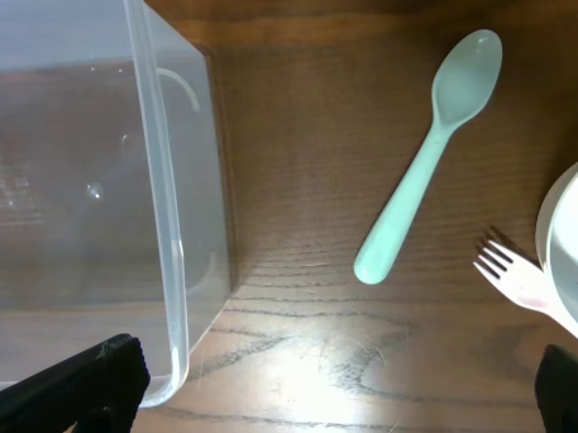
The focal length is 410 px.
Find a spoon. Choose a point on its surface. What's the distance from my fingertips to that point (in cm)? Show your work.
Where the fingertips would meet: at (334, 374), depth: about 9.5 cm
Spoon: at (467, 75), depth: about 23.1 cm
Ahead = object depth - fingertip depth = 23.1 - 9.5 = 13.6 cm
Right of the fingertips: about 7.5 cm
Down from the fingertips: about -11.9 cm
Total distance = sqrt(ahead^2 + right^2 + down^2) = sqrt(13.6^2 + 7.5^2 + (-11.9)^2) = 19.6 cm
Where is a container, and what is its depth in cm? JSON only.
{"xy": [81, 258], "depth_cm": 27.7}
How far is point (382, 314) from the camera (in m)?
0.27
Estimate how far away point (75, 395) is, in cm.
7.4
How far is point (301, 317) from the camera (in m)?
0.27
